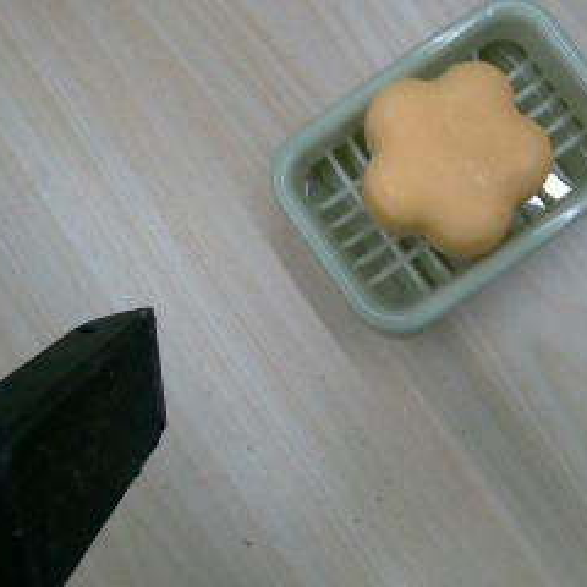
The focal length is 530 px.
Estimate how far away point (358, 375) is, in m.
0.22
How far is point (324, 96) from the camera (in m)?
0.23
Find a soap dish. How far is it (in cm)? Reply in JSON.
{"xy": [309, 155], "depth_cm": 19.6}
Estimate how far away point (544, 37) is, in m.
0.20
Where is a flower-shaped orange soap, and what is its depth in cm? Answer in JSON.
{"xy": [456, 155], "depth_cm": 16.9}
